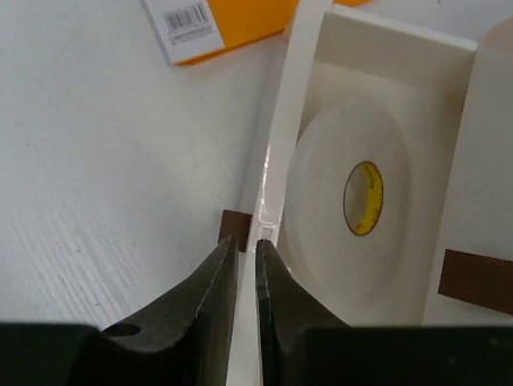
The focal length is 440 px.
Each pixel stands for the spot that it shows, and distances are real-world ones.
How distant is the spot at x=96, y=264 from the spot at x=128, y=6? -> around 161 mm
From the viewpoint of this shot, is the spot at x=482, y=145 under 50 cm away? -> yes
